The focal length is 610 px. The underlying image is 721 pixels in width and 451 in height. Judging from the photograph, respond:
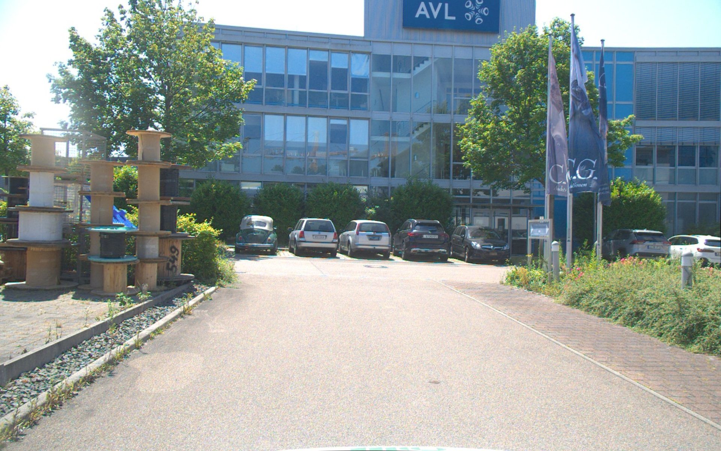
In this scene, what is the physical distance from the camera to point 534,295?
13380 mm

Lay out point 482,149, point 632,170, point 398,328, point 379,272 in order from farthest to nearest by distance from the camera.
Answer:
1. point 632,170
2. point 482,149
3. point 379,272
4. point 398,328

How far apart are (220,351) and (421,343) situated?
2.46 meters

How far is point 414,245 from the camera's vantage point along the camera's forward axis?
80.4ft

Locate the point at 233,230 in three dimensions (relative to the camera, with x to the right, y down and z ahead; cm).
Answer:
(-639, 38, 2925)

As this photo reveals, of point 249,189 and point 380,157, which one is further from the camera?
point 380,157

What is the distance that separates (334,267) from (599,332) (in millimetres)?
11642

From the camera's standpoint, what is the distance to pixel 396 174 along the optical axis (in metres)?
36.9

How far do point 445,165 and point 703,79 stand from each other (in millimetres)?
15793

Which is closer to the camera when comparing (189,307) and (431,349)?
(431,349)

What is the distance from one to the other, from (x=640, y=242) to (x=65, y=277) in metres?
21.9

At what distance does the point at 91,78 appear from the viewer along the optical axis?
21942 millimetres

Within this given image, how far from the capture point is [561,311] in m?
10.8

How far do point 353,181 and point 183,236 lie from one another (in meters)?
22.6

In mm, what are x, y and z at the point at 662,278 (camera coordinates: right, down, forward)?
(4810, 875, 9853)

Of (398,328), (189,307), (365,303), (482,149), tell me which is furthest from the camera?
(482,149)

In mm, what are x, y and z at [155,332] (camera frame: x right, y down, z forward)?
(-2747, 1369, 7893)

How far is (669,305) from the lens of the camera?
8905 millimetres

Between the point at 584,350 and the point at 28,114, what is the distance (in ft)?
101

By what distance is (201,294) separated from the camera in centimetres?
1146

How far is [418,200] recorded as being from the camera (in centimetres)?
3051

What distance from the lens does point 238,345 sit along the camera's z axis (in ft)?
24.3

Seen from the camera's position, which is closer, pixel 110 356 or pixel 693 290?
pixel 110 356
